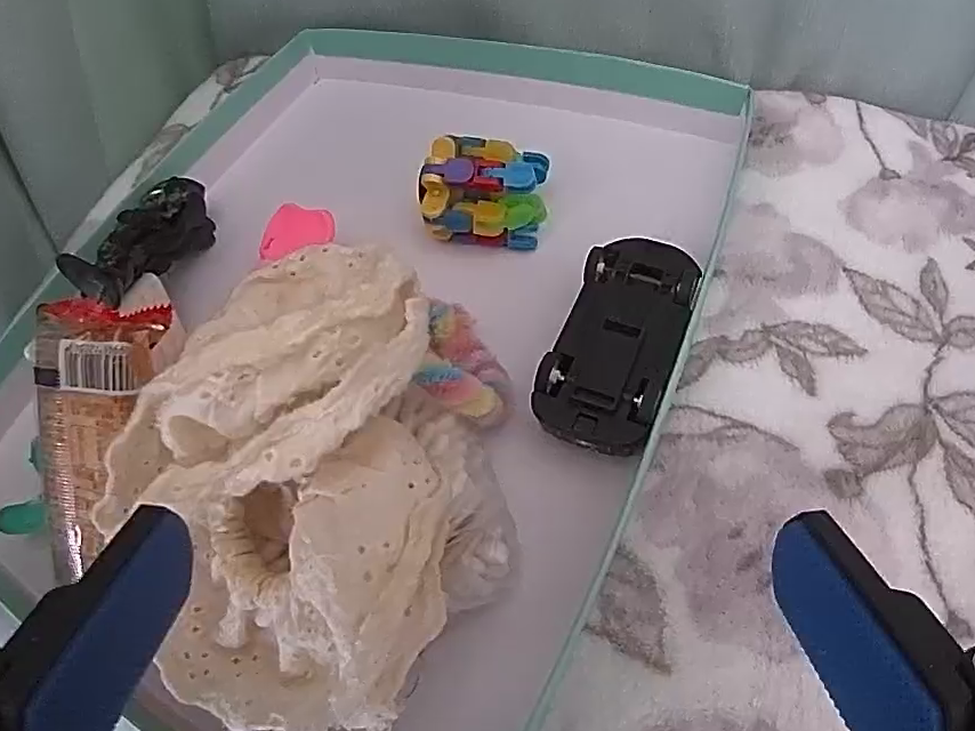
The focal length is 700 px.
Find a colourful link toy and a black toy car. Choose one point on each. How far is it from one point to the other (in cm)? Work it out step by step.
Colourful link toy: at (478, 189), depth ~ 24.0 cm
Black toy car: at (599, 385), depth ~ 18.5 cm
Offset across the image ~ 6.9 cm
Depth offset = 24.0 - 18.5 = 5.5 cm
Distance = sqrt(offset across the image**2 + depth offset**2) = sqrt(6.9**2 + 5.5**2) = 8.8 cm
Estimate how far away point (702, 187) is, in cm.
26.7
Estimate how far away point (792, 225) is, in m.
0.252
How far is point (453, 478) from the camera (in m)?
0.172
